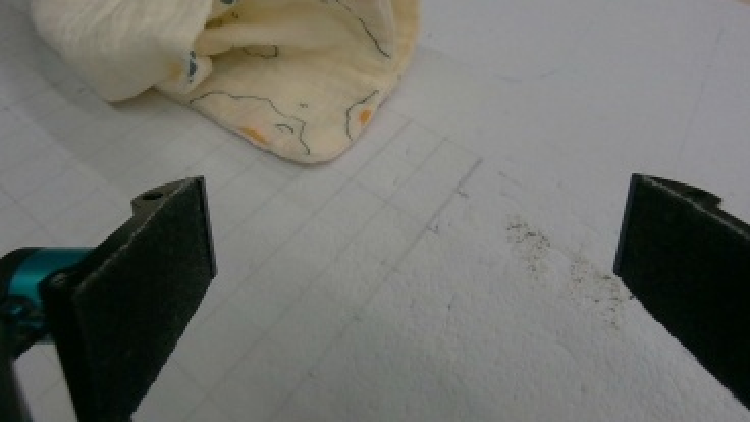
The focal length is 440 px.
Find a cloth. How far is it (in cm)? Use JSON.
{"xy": [253, 21], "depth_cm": 21.6}
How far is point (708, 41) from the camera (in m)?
0.282
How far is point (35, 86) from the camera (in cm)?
22.4
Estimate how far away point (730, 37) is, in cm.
28.7
